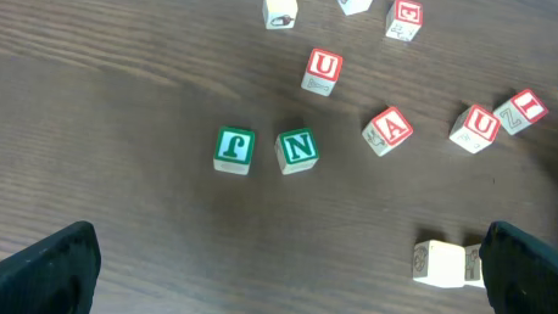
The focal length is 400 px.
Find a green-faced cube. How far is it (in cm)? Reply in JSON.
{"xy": [236, 139], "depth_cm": 33.3}
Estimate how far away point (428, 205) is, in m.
0.362
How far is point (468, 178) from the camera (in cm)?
37.9
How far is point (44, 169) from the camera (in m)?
0.331
